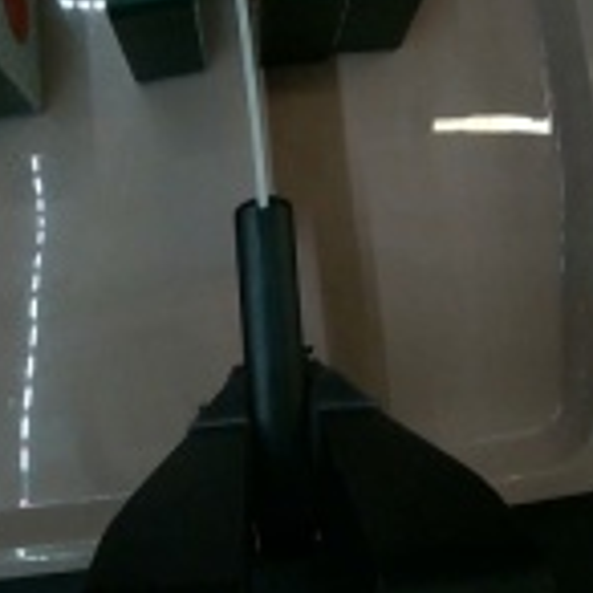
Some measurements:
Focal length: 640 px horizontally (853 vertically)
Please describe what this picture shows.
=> A black gripper with a dark tube and a thin, pale rod is positioned over a glossy, light-coloured surface with raised edges, with dark box-like objects at the top of the view.
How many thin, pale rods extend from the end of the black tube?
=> One.
What's the camera's distance to the spot at 30,322? Round it.
=> 17 cm
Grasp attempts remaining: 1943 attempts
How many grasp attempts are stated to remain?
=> There are 1943 grasp attempts remaining.
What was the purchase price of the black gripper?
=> The photo cannot show that.
How far is pixel 505,416 from pixel 71,590? Round it.
=> 13 cm
